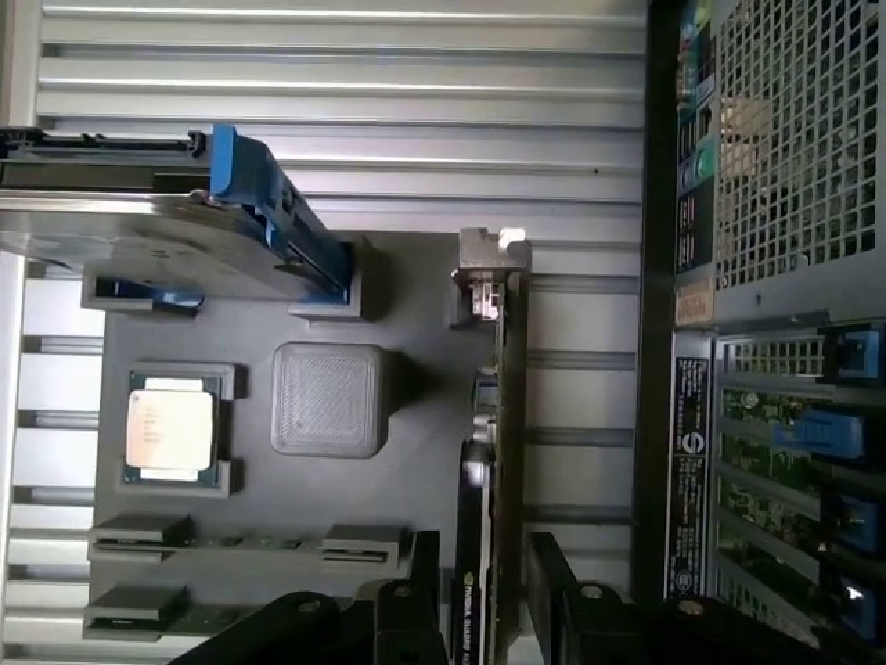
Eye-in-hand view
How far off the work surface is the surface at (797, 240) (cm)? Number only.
11.5
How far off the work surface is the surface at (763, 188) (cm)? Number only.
9.4
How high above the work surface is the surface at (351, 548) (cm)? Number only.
2.8
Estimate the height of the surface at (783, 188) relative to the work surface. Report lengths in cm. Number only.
10.7
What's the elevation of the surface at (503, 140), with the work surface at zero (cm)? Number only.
0.0
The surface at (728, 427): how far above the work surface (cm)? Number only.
3.5
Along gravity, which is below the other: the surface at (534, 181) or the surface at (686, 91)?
surface at (534, 181)
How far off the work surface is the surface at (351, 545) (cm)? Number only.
2.8
